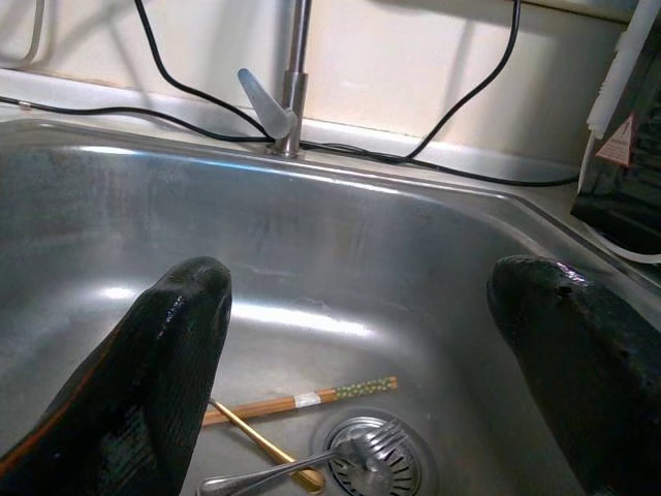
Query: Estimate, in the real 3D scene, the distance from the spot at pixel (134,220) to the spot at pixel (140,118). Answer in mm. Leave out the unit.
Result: 143
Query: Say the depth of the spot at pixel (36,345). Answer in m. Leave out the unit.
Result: 0.356
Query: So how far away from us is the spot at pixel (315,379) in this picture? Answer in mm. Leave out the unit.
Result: 390
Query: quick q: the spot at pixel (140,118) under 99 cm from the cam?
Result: Yes
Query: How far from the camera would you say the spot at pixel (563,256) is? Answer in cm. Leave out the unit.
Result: 32.7
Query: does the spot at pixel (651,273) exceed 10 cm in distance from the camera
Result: Yes
